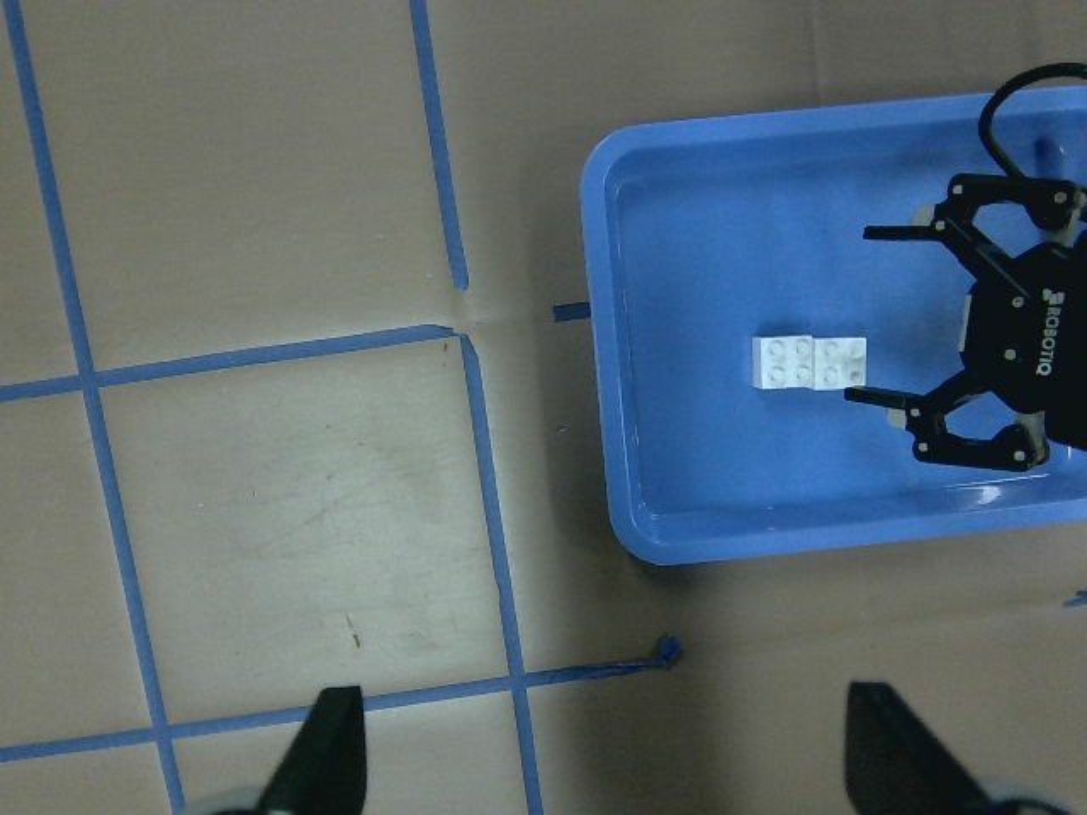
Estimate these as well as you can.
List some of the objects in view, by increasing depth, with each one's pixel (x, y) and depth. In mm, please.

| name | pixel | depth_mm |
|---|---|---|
| white toy brick | [778, 362] | 488 |
| blue plastic tray | [705, 238] | 496 |

